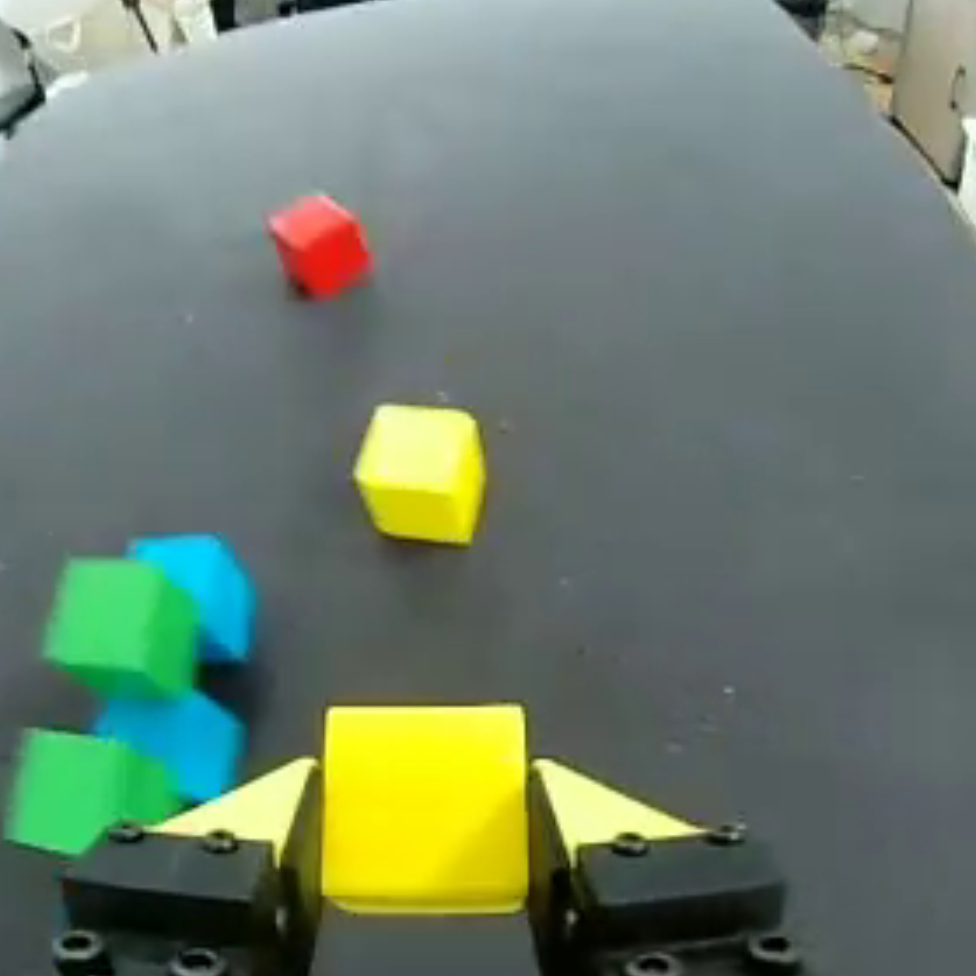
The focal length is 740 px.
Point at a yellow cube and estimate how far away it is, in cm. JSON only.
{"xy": [425, 449], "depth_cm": 22.6}
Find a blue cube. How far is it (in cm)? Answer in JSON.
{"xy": [204, 571], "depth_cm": 21.5}
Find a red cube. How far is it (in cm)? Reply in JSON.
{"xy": [323, 239], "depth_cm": 30.3}
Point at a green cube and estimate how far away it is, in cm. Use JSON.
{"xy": [120, 631], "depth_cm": 17.5}
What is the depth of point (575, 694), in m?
0.207
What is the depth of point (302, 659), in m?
0.229
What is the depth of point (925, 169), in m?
0.319
